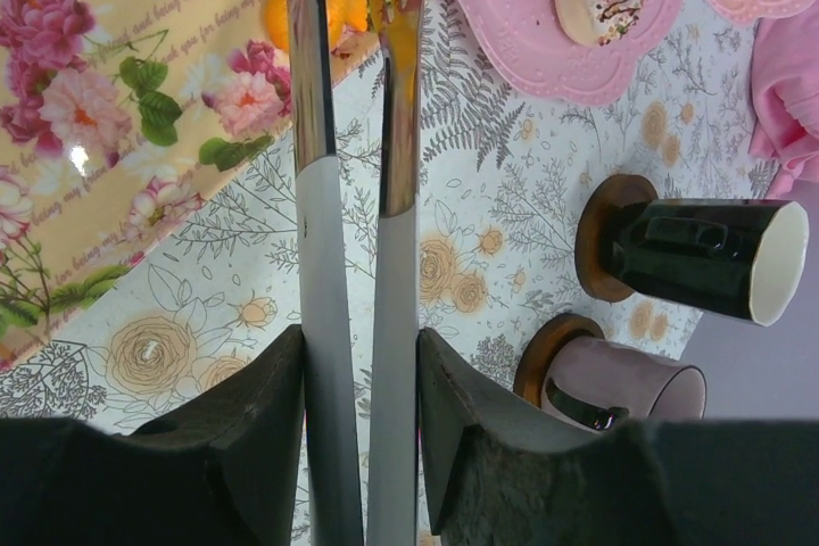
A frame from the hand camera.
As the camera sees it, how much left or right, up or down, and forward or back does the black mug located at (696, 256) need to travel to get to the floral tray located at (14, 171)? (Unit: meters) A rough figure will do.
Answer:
0.36 metres left, 0.03 metres up and 0.14 metres back
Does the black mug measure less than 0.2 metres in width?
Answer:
yes
